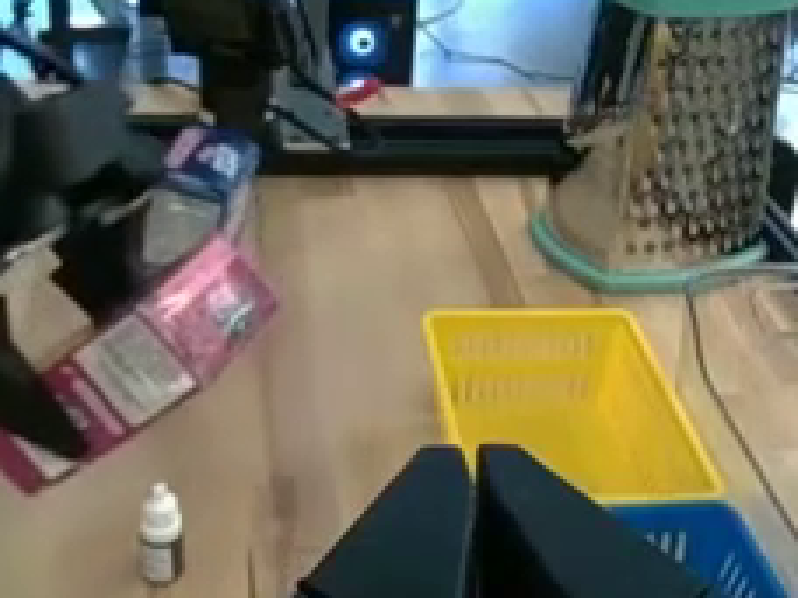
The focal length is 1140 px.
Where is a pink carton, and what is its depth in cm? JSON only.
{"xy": [155, 354], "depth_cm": 44.2}
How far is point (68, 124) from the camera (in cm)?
43.0
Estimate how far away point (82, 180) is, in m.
0.45
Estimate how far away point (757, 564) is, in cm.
44.9
